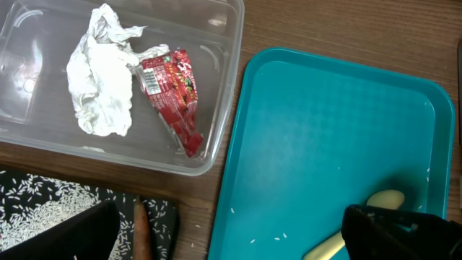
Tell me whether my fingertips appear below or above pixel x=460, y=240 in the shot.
above
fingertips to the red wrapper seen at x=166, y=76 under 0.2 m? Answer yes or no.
no
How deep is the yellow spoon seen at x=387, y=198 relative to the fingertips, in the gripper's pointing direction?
about 6.8 in
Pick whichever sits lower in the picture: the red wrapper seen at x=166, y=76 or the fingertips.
the fingertips
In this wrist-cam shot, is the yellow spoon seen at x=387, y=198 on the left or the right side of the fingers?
right
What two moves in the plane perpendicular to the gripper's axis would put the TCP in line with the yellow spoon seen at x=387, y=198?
right by 8.3 in and down by 5.9 in
